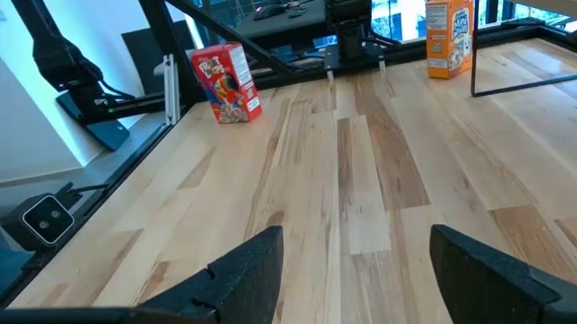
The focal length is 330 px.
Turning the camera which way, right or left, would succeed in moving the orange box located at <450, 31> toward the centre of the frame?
right
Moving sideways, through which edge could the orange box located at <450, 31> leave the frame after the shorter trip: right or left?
right
